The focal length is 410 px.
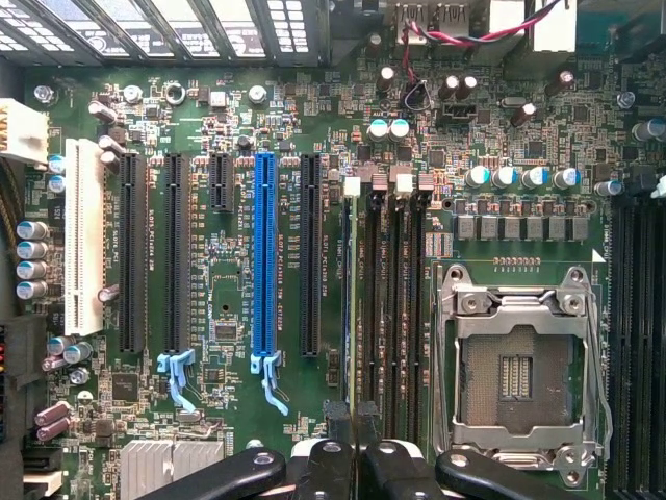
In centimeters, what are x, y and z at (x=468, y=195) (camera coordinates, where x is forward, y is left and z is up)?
(19.0, -6.3, 2.8)

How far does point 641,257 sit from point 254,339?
182 millimetres

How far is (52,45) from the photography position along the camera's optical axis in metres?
0.173

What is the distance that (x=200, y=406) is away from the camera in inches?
7.56

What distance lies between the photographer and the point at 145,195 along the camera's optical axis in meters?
0.190

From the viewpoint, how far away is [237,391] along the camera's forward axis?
192mm

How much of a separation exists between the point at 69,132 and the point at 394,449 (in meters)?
0.197

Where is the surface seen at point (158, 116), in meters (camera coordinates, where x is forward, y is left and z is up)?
(0.191, 0.081, 0.065)

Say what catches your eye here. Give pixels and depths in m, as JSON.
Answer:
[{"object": "ram", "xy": [346, 302], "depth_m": 0.188}, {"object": "empty CPU socket", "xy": [515, 376], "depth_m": 0.189}]

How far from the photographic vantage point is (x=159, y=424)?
192 mm

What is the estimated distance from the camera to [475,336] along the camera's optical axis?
7.38 inches

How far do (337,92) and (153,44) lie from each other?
82mm

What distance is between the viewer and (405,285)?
189 mm

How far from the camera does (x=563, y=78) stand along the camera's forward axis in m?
0.177

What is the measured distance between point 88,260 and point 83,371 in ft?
0.174
